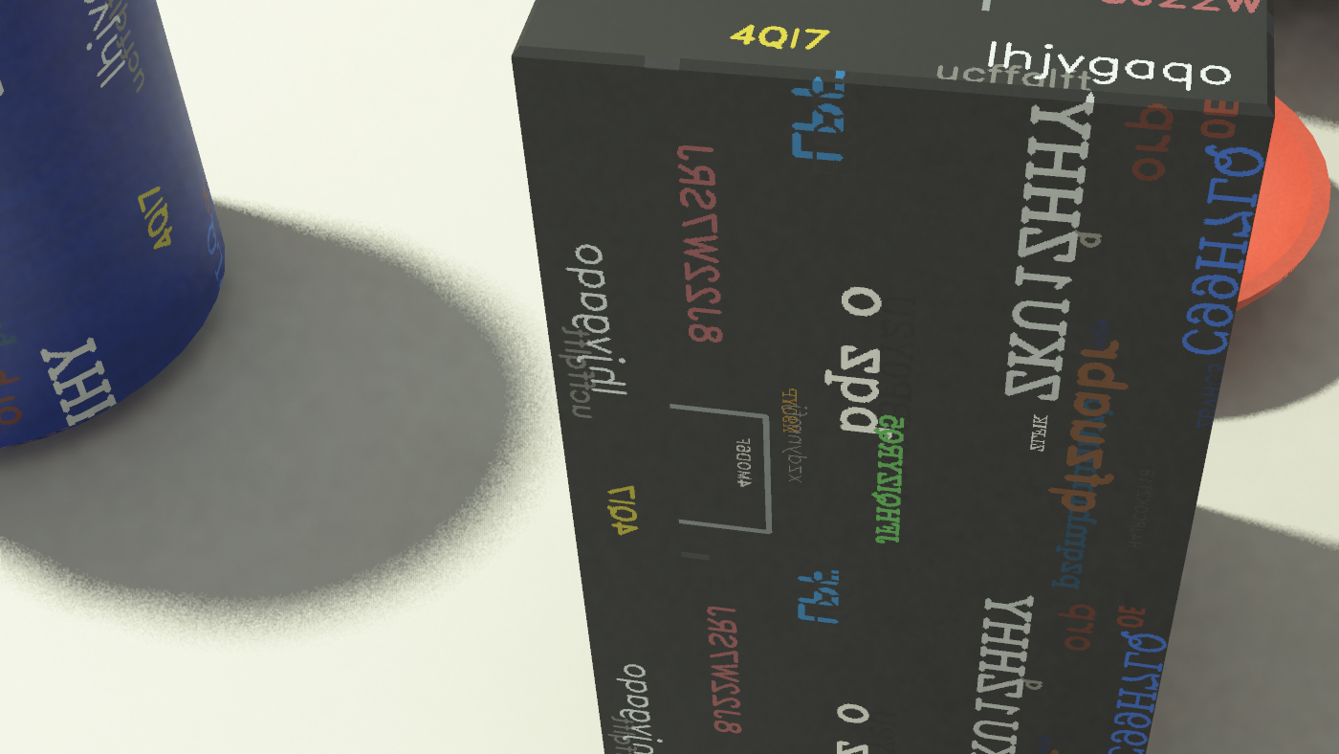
Point (669, 462) appears at a camera distance of 23.4 cm.
Point (67, 560) sits 32.5 cm from the camera.
The direct distance between point (1249, 8) and point (923, 682) works out to 9.9 cm.
Checking point (1249, 8) against point (362, 705), the farther from the camera turns out to be point (362, 705).
The actual distance between point (362, 705) and point (354, 103) is close to 15.1 cm.
The direct distance between point (860, 584) and point (669, 462) works out to 2.9 cm.
